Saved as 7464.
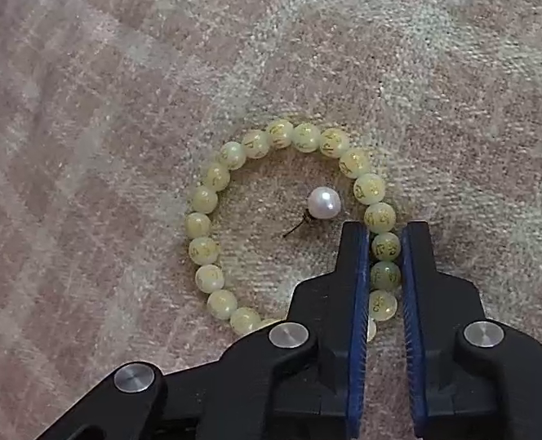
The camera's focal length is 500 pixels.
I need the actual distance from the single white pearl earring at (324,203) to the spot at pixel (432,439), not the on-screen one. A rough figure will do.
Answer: 7 centimetres.
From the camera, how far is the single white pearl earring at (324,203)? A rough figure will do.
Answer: 13 centimetres.
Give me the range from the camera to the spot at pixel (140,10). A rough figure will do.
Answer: 17 centimetres.
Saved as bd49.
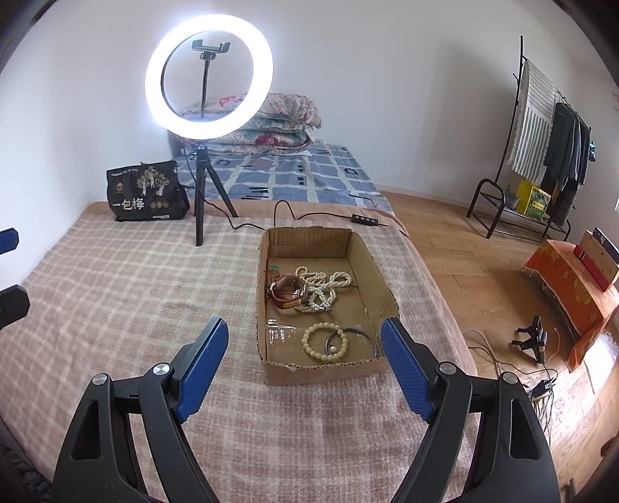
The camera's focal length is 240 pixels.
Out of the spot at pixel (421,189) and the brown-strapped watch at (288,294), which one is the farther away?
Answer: The spot at pixel (421,189).
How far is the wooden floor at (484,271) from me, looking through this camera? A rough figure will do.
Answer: 104 centimetres.
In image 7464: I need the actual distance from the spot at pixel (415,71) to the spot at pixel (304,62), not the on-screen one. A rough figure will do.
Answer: 3 centimetres.
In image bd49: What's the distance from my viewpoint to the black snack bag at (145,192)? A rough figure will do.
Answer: 49 centimetres.
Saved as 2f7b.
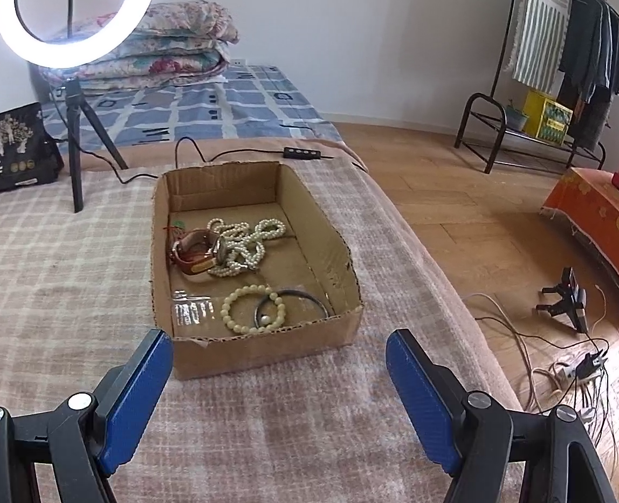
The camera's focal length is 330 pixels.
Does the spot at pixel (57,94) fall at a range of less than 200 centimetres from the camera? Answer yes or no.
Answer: Yes.
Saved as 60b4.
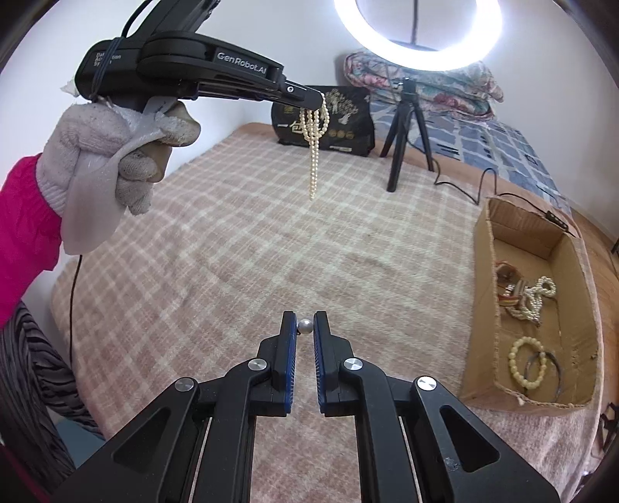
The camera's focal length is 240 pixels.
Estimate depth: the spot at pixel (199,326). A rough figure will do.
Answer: 24 centimetres.
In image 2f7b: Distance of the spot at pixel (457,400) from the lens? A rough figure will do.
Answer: 8 centimetres.
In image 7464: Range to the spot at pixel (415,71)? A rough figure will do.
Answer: 12 centimetres.
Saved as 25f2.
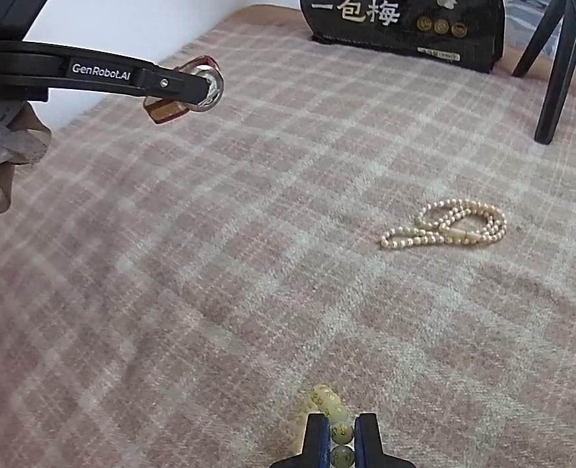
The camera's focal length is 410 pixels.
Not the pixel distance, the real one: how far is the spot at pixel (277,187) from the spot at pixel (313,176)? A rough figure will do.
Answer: 3 centimetres.
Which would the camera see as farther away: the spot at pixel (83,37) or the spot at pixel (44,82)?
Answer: The spot at pixel (83,37).
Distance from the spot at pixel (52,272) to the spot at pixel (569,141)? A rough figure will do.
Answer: 43 centimetres.
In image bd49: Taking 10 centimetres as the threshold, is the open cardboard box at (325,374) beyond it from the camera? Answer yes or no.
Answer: Yes.
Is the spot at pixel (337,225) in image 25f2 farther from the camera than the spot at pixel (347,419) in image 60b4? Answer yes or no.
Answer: Yes.
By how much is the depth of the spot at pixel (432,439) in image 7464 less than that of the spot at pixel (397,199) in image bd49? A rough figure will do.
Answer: 160 centimetres.
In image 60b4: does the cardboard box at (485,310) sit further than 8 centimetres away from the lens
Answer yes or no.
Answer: Yes.
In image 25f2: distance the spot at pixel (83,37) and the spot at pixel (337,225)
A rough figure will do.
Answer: 43 centimetres.
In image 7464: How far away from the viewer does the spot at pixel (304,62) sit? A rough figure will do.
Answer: 14 centimetres.
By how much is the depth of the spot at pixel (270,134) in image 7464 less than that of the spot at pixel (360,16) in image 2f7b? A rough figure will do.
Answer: 126 centimetres.
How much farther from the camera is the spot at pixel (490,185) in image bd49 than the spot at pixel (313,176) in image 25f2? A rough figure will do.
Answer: 119 centimetres.
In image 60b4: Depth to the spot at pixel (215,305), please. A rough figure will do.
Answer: 25 centimetres.
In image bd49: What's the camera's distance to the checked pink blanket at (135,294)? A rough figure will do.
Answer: 34 centimetres.
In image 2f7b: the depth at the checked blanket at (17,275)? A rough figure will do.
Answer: 29 centimetres.
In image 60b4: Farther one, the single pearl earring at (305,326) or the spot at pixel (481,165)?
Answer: The spot at pixel (481,165).
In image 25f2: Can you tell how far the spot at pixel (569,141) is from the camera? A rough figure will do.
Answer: 29 centimetres.
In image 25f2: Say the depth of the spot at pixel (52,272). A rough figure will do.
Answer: 28 centimetres.
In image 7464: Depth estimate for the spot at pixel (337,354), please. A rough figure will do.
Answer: 8 centimetres.
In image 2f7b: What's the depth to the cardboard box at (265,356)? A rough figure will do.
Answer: 26 centimetres.
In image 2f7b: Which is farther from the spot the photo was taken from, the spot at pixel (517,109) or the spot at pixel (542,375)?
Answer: The spot at pixel (517,109).
